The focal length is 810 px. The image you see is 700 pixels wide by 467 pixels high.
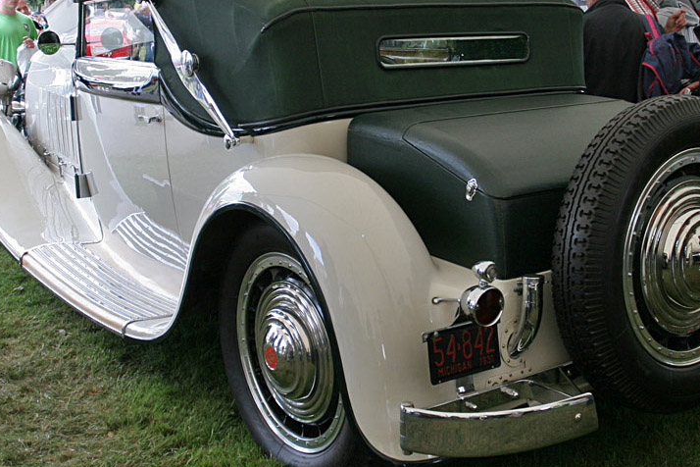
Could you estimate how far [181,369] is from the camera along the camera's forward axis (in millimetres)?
3629

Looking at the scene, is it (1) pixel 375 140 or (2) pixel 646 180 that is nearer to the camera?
(2) pixel 646 180

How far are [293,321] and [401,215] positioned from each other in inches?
19.2

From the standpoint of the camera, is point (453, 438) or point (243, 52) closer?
point (453, 438)

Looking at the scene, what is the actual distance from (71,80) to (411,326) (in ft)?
9.80

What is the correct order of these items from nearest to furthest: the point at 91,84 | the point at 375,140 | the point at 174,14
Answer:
the point at 375,140 → the point at 174,14 → the point at 91,84

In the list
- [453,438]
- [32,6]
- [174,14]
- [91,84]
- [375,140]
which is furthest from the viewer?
[32,6]

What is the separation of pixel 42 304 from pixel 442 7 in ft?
9.21

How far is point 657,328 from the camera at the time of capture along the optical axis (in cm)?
239

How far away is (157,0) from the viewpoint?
10.8 ft

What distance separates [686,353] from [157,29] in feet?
7.87

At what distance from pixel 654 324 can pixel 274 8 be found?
1620 millimetres

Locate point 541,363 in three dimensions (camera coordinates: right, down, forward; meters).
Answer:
(0.58, 0.39, 2.43)

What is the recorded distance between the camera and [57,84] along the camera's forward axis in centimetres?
463

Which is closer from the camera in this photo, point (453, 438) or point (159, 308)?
point (453, 438)

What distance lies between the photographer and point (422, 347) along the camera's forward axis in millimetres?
2264

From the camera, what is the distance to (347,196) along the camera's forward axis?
2.43m

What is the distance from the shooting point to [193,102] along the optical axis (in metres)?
3.20

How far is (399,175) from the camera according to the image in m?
2.63

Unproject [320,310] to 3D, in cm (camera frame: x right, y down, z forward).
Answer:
(-9, 23, 244)

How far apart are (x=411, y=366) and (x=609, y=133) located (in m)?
0.86

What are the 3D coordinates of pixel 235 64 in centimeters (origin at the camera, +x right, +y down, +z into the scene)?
(-42, -62, 294)

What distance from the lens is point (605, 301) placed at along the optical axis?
219 centimetres
